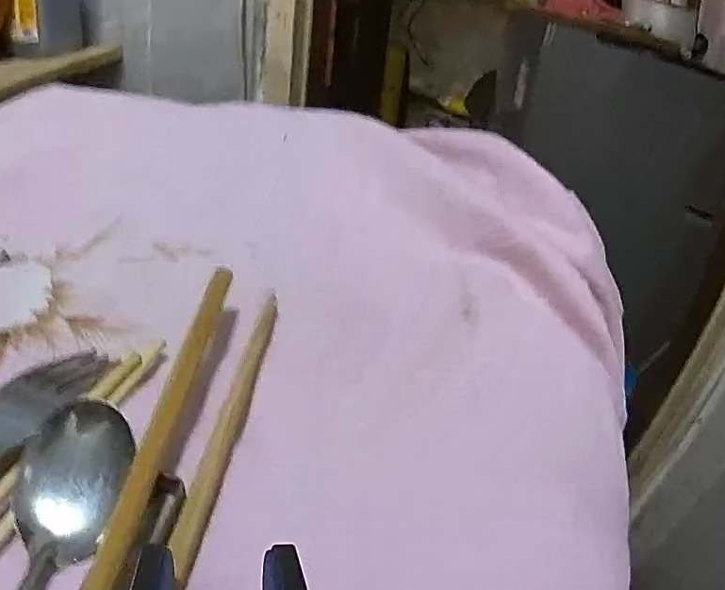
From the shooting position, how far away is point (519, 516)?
15.9 cm

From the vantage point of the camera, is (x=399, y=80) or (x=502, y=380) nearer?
(x=502, y=380)

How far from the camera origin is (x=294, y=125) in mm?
404

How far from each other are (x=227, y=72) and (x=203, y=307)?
2.107 feet

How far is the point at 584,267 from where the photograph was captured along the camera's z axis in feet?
0.98

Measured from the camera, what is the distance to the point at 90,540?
0.12 m

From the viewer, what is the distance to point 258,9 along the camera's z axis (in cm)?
69.6

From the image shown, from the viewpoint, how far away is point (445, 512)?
0.515 feet

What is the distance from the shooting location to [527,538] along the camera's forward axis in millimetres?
153

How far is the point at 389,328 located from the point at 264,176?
0.484 ft

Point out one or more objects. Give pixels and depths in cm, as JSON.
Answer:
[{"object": "spoon", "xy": [73, 480], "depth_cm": 13.0}, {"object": "dark chopsticks", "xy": [232, 417], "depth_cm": 17.1}]

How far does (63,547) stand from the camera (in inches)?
4.79

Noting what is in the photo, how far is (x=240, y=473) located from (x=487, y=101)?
5.155ft

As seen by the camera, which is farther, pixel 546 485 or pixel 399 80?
pixel 399 80

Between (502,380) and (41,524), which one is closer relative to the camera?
(41,524)

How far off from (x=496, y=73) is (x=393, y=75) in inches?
13.23

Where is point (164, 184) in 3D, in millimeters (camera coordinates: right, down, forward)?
(-108, -65, 311)

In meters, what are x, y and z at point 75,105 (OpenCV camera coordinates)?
(-0.226, -0.170, 0.428)
